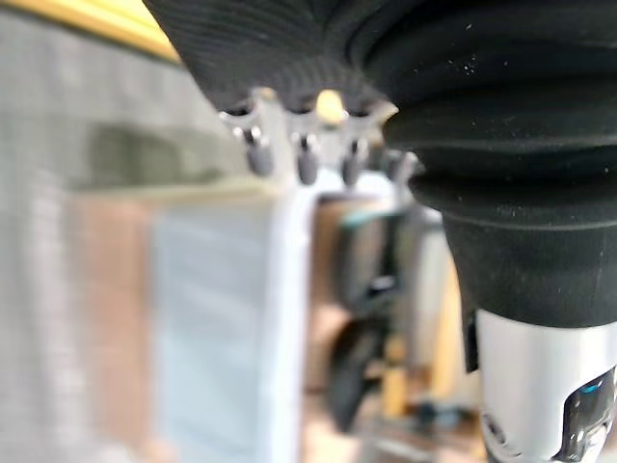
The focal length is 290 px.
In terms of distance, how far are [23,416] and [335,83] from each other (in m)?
0.804

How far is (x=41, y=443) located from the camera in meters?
0.567

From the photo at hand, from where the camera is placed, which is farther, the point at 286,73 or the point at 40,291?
the point at 40,291

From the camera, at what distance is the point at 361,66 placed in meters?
0.071

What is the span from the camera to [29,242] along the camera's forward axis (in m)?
0.499

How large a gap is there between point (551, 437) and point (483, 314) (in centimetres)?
4.4

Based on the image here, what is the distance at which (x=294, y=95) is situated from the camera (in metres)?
0.101

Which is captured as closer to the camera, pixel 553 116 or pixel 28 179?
pixel 553 116

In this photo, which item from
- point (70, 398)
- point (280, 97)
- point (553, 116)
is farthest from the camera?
point (70, 398)

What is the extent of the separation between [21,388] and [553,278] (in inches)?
31.33

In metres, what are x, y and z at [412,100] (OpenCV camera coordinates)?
(0.021, -0.032, 0.066)

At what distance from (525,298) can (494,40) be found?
6.0 cm

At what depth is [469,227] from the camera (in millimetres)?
75

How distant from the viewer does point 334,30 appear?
2.39 inches

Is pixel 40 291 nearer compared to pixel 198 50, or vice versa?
pixel 198 50

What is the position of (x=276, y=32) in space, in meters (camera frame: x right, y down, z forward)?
(-0.010, -0.048, 0.066)

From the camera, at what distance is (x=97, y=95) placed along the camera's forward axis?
1.842ft

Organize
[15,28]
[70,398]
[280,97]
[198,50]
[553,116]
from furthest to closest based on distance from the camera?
[70,398]
[15,28]
[280,97]
[198,50]
[553,116]

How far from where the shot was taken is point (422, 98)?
0.063 meters

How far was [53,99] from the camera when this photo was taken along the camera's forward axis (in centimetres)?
50.0

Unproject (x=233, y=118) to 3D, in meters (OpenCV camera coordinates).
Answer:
(-0.035, -0.052, 0.123)
